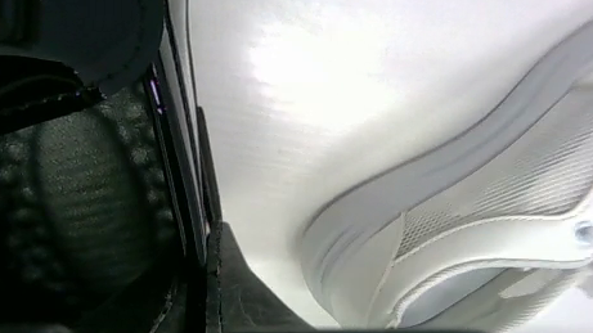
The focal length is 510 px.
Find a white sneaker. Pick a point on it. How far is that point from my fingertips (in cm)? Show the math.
Where the fingertips would meet: pixel (204, 234), depth ≈ 14.9 cm
White sneaker: pixel (470, 235), depth ≈ 20.1 cm
Ahead = object depth − fingertip depth = 20.1 − 14.9 = 5.2 cm
Right of the fingertips ≈ 10.4 cm
Down from the fingertips ≈ 0.8 cm
Total distance = √(ahead² + right² + down²) = √(5.2² + 10.4² + 0.8²) = 11.7 cm
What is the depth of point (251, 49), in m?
0.224
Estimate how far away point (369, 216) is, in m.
0.245
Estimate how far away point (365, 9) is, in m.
0.219
